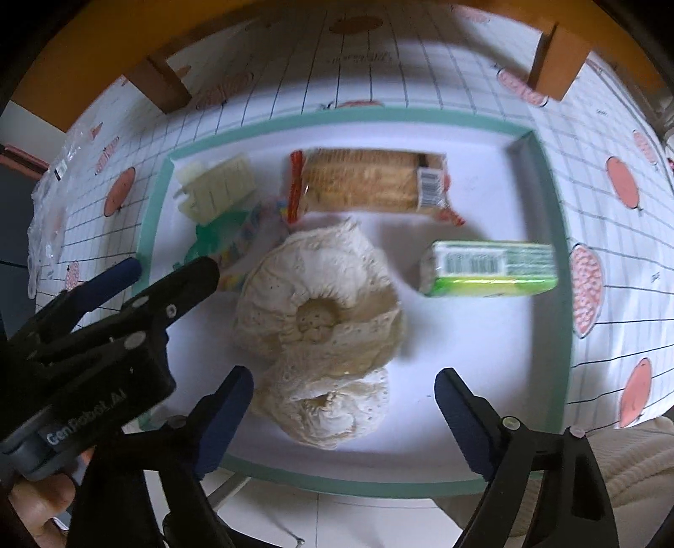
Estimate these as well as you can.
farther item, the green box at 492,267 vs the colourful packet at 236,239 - The colourful packet
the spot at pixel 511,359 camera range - 136 millimetres
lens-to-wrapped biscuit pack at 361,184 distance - 135 millimetres
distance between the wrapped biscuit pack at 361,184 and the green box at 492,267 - 82 millimetres
